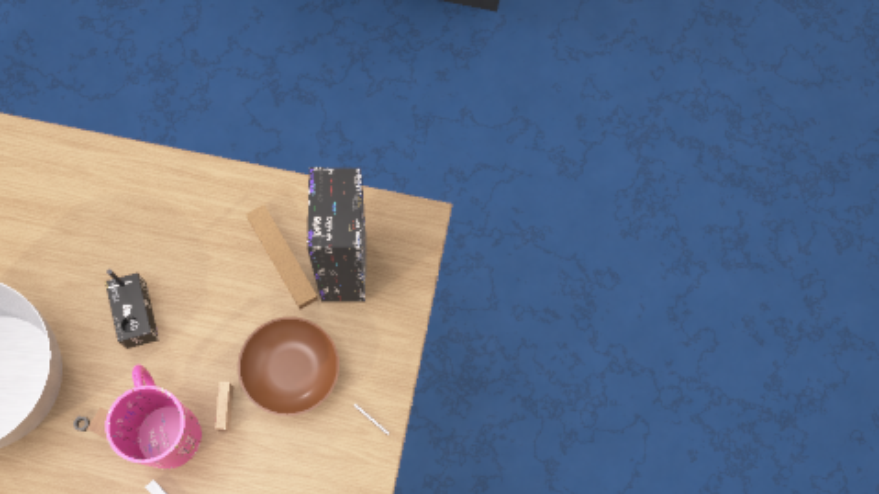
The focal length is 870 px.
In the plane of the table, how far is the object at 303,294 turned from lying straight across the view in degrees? 59°
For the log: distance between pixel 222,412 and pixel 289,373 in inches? 3.6 in
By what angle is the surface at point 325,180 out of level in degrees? 0°
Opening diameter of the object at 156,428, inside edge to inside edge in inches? 3.0 in
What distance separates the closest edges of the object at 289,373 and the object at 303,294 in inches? 0.7 in
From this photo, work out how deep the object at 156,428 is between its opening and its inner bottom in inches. 3.9 in
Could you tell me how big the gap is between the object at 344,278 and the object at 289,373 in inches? 1.3 in
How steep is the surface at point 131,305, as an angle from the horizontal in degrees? 0°
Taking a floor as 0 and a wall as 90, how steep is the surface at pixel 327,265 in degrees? 90°
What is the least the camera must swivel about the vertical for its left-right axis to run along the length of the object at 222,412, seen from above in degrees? 88°
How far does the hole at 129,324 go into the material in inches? 0.7 in
